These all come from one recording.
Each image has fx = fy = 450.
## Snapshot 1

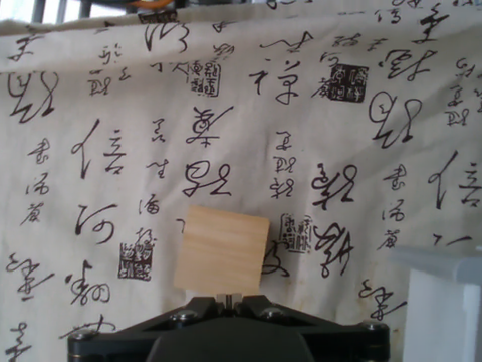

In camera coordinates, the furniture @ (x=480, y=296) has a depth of nineteen centimetres.
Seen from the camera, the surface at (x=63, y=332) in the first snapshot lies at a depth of thirty-seven centimetres.
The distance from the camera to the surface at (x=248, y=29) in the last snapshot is thirty-three centimetres.
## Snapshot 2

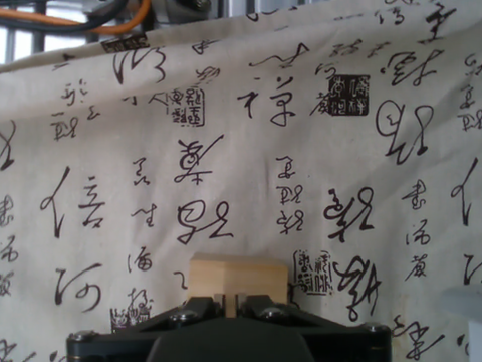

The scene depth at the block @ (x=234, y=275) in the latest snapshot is twenty-seven centimetres.
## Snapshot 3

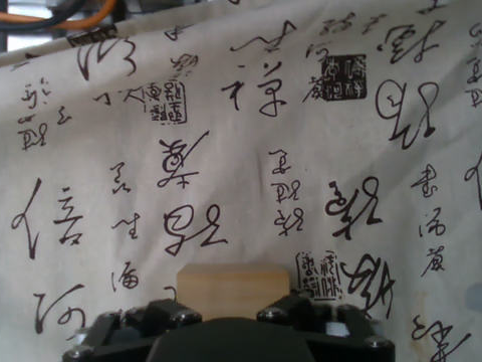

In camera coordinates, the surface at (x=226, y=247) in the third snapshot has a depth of twenty-nine centimetres.
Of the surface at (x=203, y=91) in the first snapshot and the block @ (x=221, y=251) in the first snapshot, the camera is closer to the block @ (x=221, y=251) in the first snapshot.
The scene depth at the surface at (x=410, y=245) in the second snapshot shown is thirty-three centimetres.
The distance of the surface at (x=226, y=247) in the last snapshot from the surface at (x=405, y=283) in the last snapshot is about twelve centimetres.
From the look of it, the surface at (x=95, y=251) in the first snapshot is thirty-seven centimetres from the camera.
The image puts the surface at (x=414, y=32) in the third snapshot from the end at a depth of thirty-four centimetres.
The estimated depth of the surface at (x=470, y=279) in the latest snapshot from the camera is thirty centimetres.
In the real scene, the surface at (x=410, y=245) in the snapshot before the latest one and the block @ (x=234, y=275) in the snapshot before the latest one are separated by fourteen centimetres, point to point.
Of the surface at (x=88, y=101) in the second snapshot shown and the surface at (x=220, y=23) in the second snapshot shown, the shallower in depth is the surface at (x=88, y=101) in the second snapshot shown.
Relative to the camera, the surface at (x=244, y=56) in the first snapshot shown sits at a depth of thirty-eight centimetres.
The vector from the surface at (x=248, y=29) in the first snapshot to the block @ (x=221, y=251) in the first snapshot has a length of sixteen centimetres.
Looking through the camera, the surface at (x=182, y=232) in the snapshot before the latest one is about thirty-two centimetres away.
